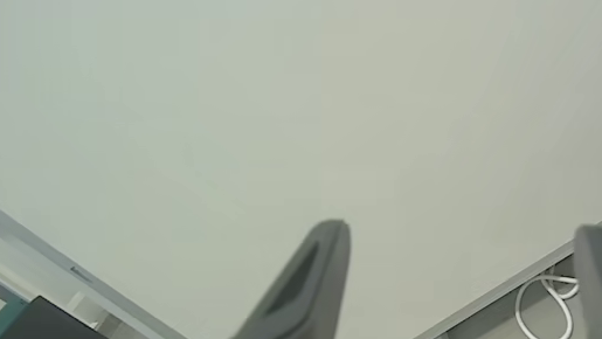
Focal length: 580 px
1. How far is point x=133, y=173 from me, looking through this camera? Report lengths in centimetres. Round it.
83 centimetres
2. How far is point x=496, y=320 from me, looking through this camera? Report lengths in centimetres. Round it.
88 centimetres
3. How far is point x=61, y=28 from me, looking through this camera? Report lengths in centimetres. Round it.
75 centimetres
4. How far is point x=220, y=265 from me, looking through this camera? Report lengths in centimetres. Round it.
89 centimetres
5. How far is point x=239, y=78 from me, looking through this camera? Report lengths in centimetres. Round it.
73 centimetres
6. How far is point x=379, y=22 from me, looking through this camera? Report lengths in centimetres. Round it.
66 centimetres
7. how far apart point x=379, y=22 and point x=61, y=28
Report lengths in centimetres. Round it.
36 centimetres
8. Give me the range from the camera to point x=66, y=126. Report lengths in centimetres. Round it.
82 centimetres
